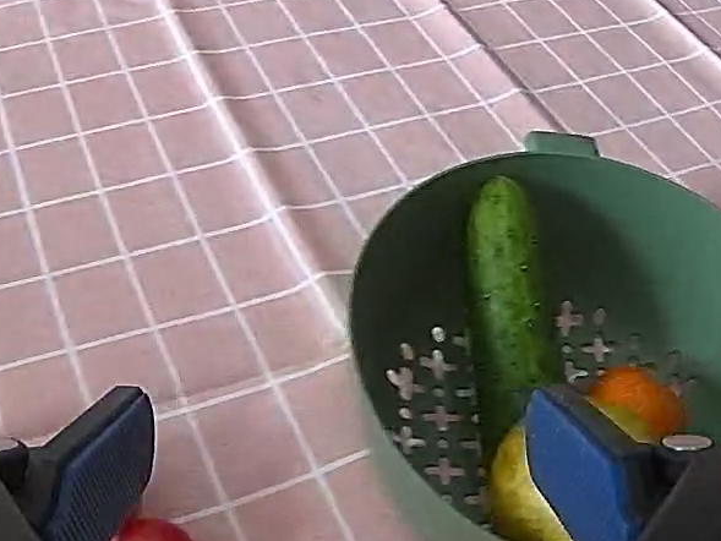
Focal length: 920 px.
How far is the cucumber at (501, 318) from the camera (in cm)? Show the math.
Real size ≈ 3.1 cm
Edges: (468, 322), (546, 314)
Apparent size = sqrt((546 - 468)^2 + (322 - 314)^2) = 78 px
Distance = focal length * real size / apparent size = 920 * 3.1 / 78 = 36.6 cm
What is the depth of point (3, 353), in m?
0.374
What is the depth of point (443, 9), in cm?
59.7
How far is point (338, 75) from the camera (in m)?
0.541
